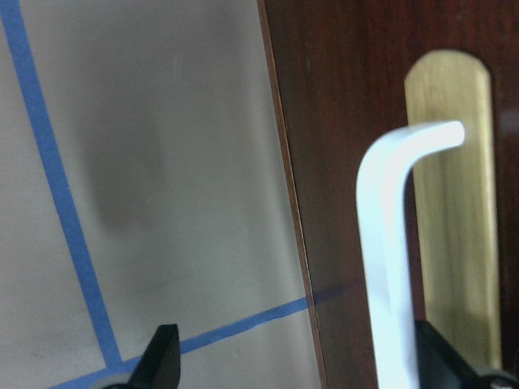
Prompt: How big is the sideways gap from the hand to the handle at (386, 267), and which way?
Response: 1.0in right

